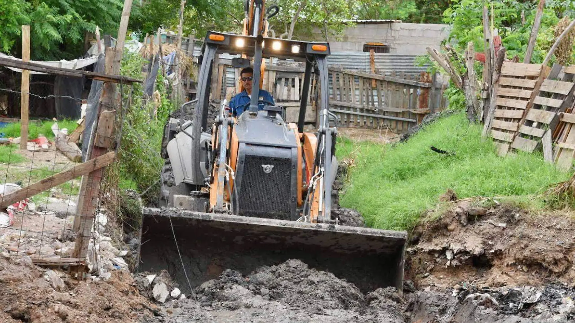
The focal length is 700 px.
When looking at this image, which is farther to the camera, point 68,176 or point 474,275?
point 474,275

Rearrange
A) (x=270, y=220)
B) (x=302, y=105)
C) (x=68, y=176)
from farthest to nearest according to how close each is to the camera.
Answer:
(x=302, y=105), (x=270, y=220), (x=68, y=176)

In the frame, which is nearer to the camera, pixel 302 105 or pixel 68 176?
pixel 68 176

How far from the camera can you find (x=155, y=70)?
1309cm

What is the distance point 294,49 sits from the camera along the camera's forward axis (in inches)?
321

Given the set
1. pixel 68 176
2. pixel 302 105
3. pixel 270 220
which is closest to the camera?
pixel 68 176

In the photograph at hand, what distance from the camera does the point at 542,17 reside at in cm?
1382

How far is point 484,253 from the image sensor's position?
7.54 metres

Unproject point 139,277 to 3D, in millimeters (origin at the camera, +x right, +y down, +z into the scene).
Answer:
(-1360, 1067, 6449)

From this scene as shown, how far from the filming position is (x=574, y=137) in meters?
9.18

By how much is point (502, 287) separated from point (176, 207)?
3437 mm

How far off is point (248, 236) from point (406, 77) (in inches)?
510

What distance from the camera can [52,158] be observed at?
38.3 ft

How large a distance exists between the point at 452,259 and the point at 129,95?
3915 mm

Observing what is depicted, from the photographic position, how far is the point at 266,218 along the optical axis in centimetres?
721

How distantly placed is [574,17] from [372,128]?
248 inches

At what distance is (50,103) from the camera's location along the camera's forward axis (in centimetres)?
1686

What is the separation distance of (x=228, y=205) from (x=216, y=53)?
6.07ft

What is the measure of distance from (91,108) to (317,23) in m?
13.7

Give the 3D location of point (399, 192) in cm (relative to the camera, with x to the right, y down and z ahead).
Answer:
(159, 44, 988)

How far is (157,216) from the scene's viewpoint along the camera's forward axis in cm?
668

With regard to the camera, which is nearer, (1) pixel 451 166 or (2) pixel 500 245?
(2) pixel 500 245

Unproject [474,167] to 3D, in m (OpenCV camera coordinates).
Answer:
(2.59, 0.09, 9.73)
